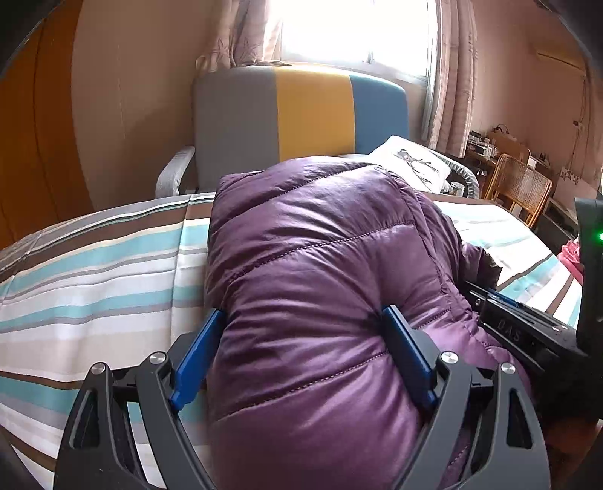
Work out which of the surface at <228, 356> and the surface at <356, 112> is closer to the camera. surface at <228, 356>
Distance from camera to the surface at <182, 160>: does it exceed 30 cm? yes
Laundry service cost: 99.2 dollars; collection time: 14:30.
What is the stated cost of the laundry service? 99.2 dollars.
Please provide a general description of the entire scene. A gripper with black and blue fingers is holding a purple quilted item in a bedroom. Beneath and behind it is a bed with striped bedding in white, teal, grey and brown. A window with curtains lets in bright light at the back of the room.
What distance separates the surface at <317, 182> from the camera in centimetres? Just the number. 14
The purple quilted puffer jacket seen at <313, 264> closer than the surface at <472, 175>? yes
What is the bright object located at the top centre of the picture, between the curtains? A window.
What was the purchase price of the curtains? The photo cannot show that.
